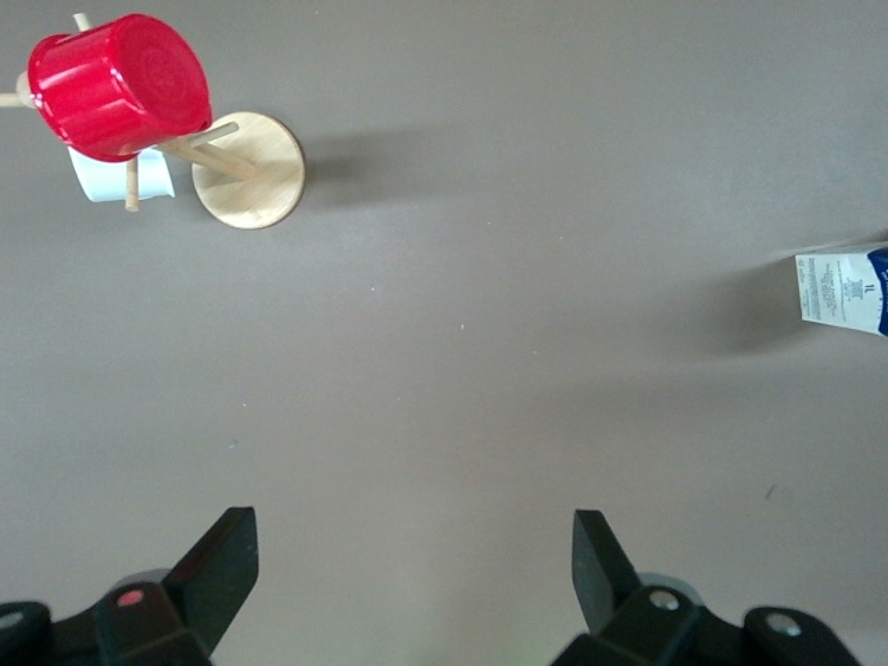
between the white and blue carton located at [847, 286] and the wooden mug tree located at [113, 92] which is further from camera white and blue carton
